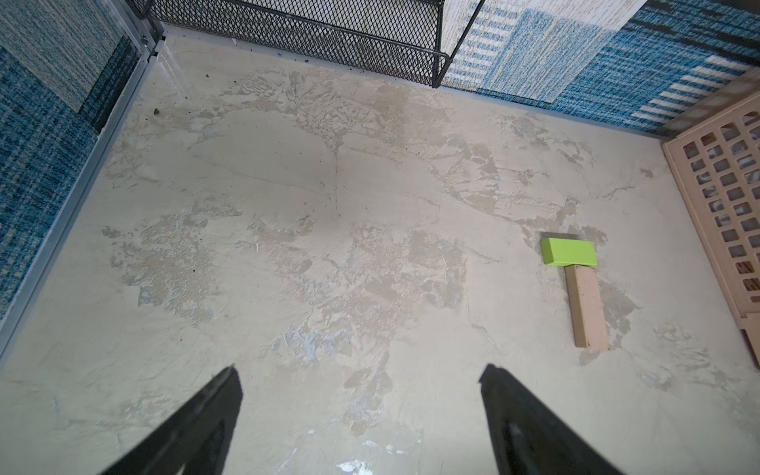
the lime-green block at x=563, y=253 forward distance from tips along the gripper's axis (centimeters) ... 22
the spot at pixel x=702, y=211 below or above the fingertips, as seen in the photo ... above
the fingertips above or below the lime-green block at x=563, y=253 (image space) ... below
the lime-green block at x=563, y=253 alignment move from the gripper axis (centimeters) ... right 23, down 8
